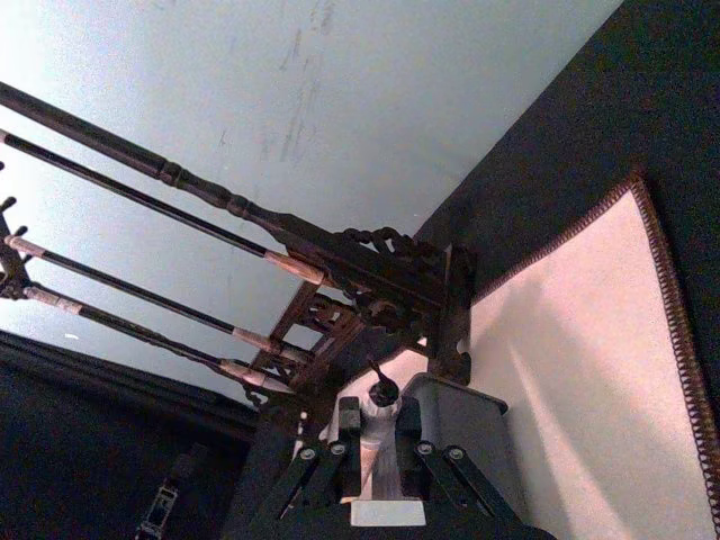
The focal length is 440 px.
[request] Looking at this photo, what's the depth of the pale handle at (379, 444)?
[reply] 16.2 centimetres, roughly.
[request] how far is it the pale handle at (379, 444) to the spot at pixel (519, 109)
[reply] About 29.0 centimetres.
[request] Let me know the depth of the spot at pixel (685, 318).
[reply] 14.9 centimetres, roughly.
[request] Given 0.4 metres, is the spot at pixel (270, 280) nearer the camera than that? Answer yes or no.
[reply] No.
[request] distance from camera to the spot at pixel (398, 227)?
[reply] 48.6 centimetres, roughly.
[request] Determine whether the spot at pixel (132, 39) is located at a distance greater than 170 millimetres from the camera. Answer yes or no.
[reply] Yes.
